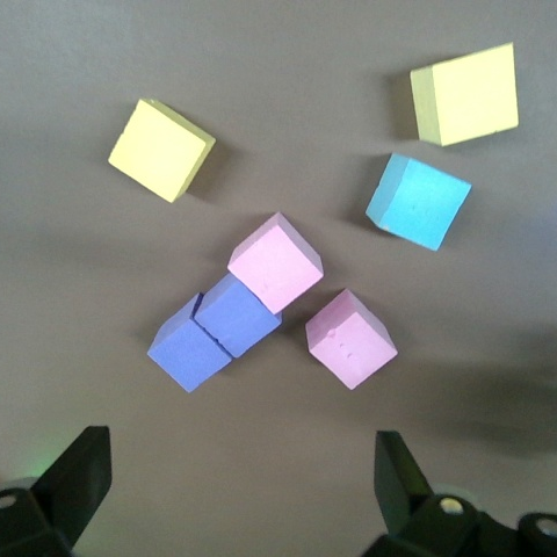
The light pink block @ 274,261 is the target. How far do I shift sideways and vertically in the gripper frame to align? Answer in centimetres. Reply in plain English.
To line the gripper up with the light pink block @ 274,261 in its own frame, it should move 1.2 centimetres right and 6.1 centimetres up.
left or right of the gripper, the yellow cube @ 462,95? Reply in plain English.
To reach the yellow cube @ 462,95, the hand has to go right.
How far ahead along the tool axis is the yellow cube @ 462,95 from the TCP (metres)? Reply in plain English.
Along the tool axis, the yellow cube @ 462,95 sits beyond the tool tip by 0.197 metres.
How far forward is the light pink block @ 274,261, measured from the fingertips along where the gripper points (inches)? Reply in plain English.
The approach depth from the fingertips to the light pink block @ 274,261 is about 9.5 inches.
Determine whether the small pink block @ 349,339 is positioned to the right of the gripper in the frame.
Yes
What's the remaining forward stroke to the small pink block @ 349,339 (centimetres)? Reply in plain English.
Looking down the gripper's axis, the fingertips are behind the small pink block @ 349,339 by 26.1 centimetres.
